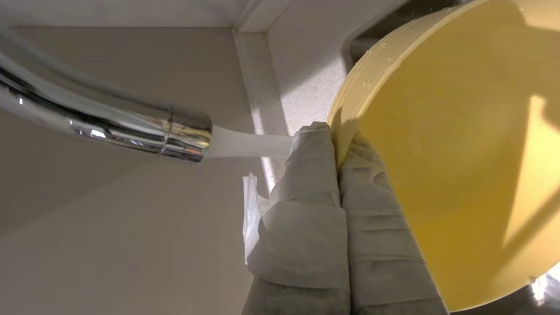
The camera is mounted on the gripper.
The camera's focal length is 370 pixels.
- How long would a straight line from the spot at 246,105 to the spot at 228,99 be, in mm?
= 32
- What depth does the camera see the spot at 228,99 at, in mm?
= 629
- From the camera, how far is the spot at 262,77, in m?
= 0.654
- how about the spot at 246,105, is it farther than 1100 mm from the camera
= no
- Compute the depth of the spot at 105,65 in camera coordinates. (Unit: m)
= 0.542
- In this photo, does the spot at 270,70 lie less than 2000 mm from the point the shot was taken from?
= yes
